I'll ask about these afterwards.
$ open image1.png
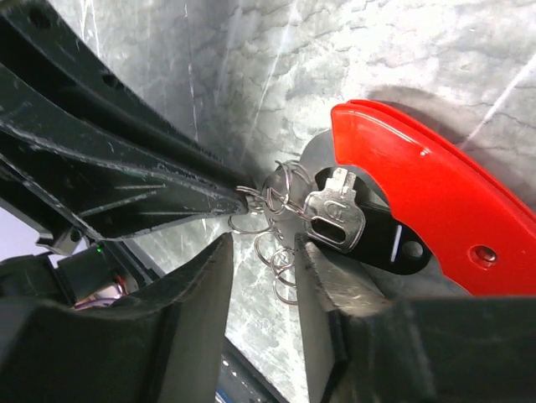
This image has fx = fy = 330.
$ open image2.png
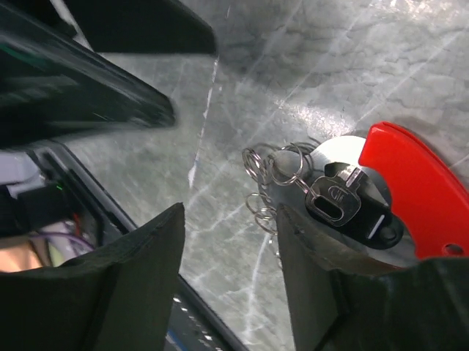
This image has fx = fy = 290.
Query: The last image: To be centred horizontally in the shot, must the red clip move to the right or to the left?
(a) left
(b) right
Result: (a) left
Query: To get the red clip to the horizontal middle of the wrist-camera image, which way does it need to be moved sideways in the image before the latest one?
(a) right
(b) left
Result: (b) left
